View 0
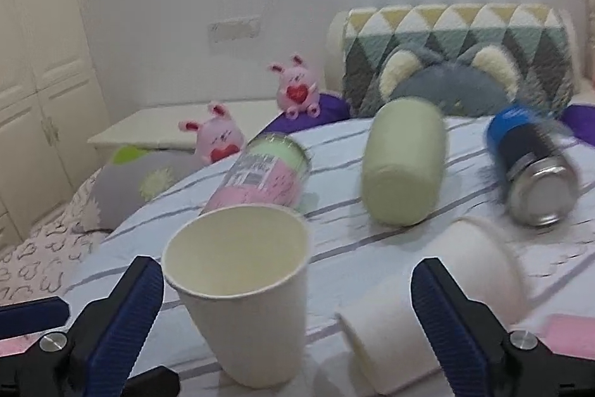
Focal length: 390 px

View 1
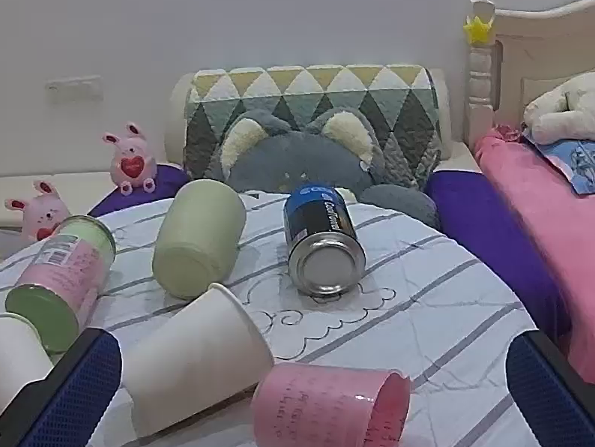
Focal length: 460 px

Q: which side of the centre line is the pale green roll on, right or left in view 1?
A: Left.
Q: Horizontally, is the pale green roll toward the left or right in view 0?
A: Right.
